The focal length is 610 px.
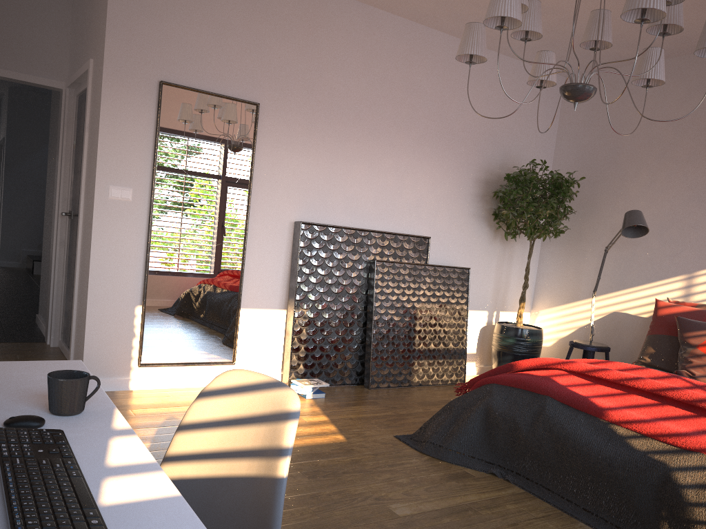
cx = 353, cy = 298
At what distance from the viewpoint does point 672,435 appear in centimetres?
264

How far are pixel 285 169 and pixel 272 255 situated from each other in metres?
0.63

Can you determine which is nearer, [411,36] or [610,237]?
[411,36]

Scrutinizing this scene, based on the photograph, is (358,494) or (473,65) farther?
(473,65)

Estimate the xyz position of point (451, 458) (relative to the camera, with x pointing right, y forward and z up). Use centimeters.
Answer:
(54, 337, -89)

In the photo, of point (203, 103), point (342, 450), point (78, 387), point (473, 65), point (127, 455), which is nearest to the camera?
point (127, 455)

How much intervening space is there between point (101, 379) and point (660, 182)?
455 centimetres

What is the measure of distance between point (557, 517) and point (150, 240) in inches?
114

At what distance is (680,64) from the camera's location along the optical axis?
493cm

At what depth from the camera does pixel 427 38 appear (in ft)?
16.2

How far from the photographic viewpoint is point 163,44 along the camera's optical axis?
152 inches

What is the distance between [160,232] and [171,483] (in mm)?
3237

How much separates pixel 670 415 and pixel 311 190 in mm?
2835

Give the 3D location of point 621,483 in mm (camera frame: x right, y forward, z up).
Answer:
(1180, 2682, -814)

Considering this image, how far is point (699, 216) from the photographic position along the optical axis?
4.77 metres

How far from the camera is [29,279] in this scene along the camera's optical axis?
353 inches

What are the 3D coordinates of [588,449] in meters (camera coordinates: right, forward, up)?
(1.09, 2.84, -0.70)

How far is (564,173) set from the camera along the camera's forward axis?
5.84 meters

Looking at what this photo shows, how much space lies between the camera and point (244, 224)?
170 inches

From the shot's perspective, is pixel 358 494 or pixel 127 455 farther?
pixel 358 494

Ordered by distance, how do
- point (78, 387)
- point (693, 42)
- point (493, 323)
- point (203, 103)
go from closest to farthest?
1. point (78, 387)
2. point (203, 103)
3. point (693, 42)
4. point (493, 323)

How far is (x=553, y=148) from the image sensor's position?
5932 millimetres

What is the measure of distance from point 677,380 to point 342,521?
193cm
